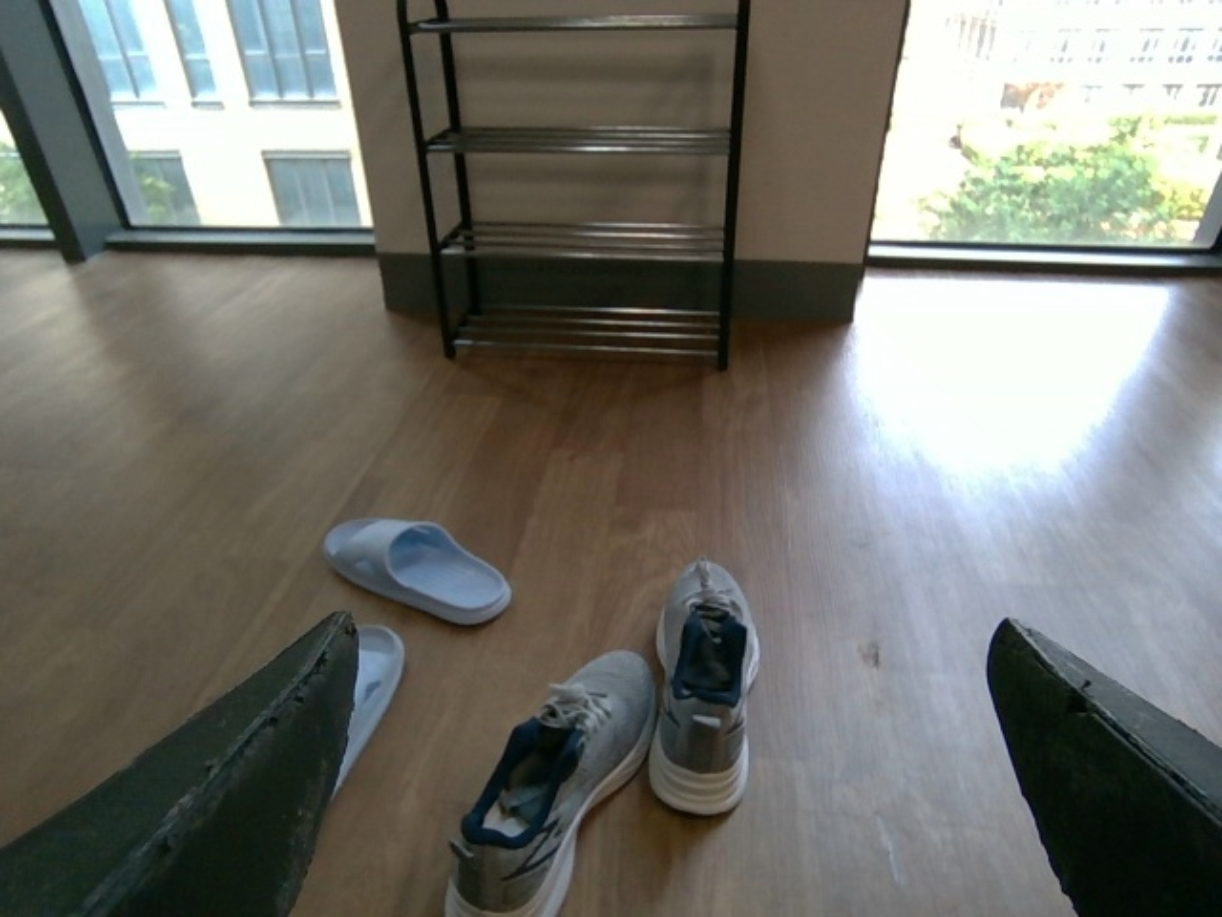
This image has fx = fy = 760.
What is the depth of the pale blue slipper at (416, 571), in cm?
83.2
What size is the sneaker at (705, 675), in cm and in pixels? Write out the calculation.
Actual span ≈ 23.0 cm
Edges: (698, 812), (712, 564)
Span in the image = √((712 − 698)² + (812 − 564)²) = 248 px
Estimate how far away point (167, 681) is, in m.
0.752
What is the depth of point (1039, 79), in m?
1.636
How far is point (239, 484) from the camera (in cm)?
103.1
